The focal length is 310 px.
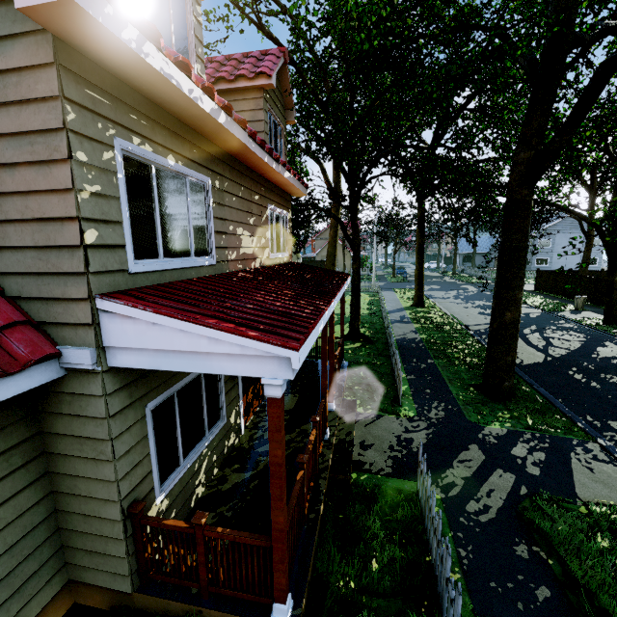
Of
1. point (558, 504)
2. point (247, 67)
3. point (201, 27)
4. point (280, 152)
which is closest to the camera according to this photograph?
point (201, 27)

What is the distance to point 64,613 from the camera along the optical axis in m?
3.76

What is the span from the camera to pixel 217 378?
562 cm

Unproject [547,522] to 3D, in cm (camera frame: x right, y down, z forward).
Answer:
(379, 340, 491)

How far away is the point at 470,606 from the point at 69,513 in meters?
4.96

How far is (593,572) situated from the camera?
407 cm

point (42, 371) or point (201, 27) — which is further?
point (201, 27)

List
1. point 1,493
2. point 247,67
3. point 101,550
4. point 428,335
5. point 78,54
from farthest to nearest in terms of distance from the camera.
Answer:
point 428,335
point 247,67
point 101,550
point 1,493
point 78,54

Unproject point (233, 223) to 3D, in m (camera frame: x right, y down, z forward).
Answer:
(-1.46, -1.67, 6.03)

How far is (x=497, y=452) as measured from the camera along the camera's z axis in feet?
22.3

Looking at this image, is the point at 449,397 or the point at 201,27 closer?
the point at 201,27

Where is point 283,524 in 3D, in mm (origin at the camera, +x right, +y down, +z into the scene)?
(-249, 2194, 3127)

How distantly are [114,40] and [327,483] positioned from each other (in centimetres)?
650

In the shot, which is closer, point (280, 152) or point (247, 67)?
point (247, 67)

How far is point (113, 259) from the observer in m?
3.21

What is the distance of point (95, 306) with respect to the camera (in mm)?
3023

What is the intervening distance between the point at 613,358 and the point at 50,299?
18170mm

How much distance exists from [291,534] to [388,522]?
2.11 meters

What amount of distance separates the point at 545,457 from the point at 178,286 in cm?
810

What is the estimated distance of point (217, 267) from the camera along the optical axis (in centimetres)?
542

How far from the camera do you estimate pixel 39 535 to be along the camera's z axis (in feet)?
11.2

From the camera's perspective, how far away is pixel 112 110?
10.3 ft

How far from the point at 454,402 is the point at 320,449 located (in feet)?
16.7
